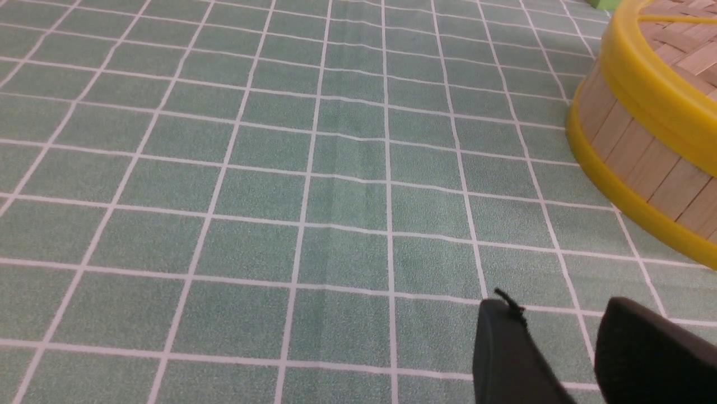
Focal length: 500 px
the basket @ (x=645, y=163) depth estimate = 0.30 m
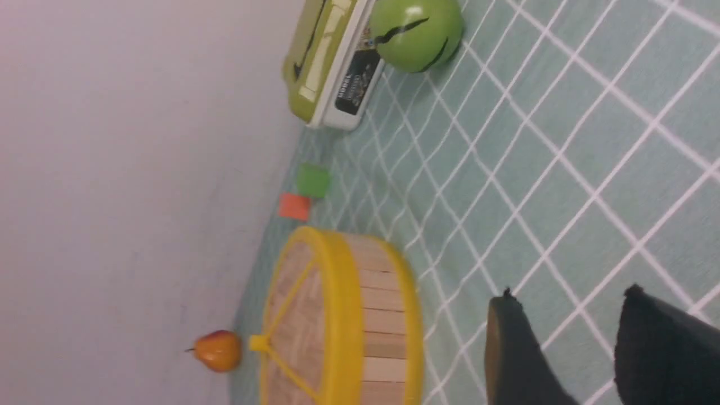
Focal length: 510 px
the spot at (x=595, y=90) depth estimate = 0.29 m
